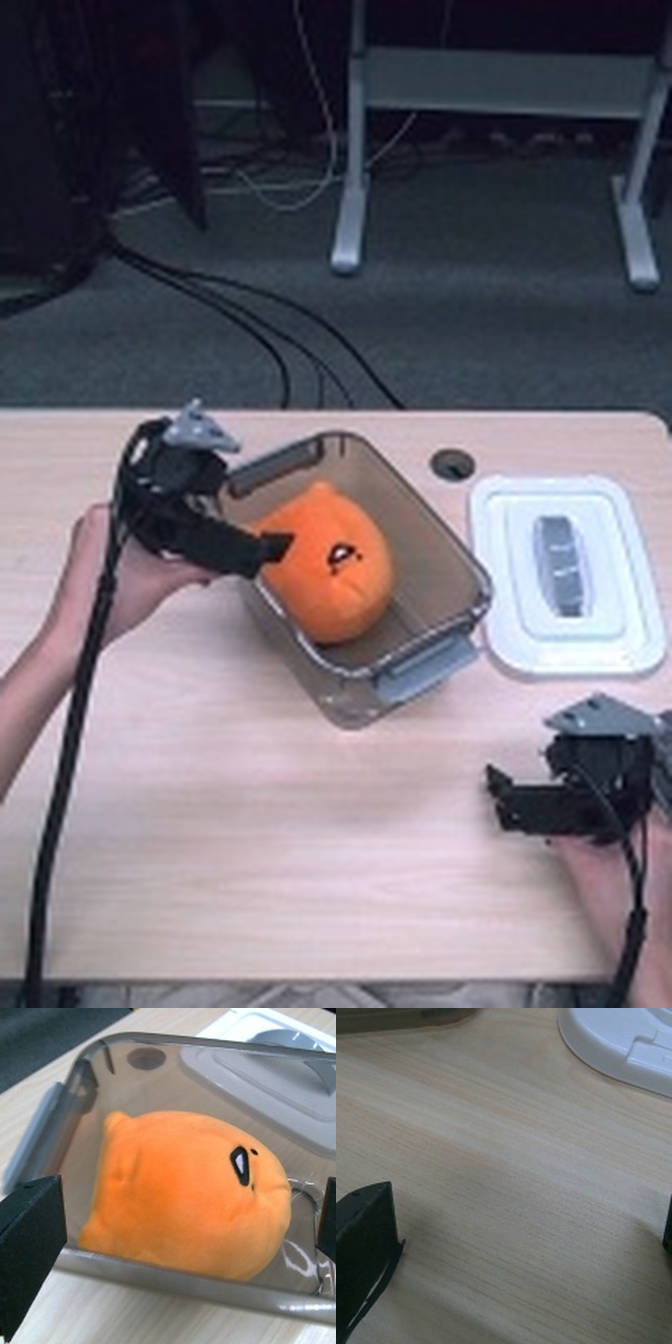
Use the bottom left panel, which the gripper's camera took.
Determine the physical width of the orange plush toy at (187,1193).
13 centimeters.
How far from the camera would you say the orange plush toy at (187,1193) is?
17 centimeters.
